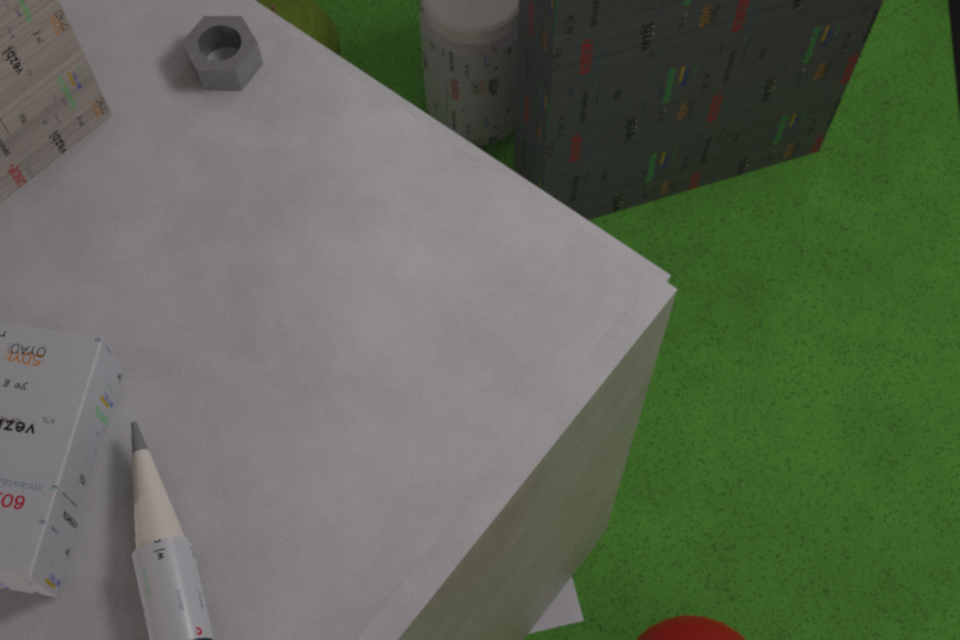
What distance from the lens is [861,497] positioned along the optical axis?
0.770 m

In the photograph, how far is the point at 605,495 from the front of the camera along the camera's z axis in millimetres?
656

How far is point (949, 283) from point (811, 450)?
0.491 feet

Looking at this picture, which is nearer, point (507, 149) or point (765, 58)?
point (765, 58)

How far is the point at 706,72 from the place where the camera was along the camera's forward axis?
2.408 ft

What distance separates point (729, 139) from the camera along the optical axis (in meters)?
0.813

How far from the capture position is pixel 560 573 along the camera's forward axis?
69.3 centimetres

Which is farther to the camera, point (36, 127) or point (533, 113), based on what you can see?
point (533, 113)

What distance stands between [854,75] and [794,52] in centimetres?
17.0

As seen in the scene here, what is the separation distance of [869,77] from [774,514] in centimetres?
32.3

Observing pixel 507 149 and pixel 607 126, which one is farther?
pixel 507 149

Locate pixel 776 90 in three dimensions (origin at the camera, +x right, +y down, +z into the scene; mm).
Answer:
(177, -137, 778)

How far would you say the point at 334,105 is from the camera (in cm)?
50.6

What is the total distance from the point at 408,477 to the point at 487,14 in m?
0.399

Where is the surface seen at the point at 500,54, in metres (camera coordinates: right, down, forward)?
(0.012, -0.159, 0.783)

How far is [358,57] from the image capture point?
0.905 meters

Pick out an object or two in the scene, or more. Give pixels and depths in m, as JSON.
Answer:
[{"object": "nut", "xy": [217, 38], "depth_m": 0.512}]

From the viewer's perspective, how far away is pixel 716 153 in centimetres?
82.4
